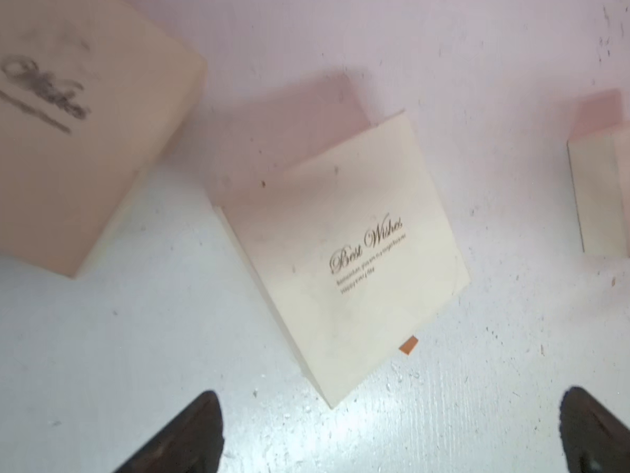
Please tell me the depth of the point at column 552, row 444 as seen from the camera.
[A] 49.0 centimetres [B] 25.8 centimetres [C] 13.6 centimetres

[B]

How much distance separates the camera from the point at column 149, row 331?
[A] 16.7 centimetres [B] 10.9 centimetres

[A]

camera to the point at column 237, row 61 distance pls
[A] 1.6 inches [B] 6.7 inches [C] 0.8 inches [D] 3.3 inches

[B]

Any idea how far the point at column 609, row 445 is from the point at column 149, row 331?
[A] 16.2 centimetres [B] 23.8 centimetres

[A]

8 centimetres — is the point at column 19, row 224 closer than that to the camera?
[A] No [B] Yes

[A]

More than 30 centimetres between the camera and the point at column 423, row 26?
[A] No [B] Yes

[A]

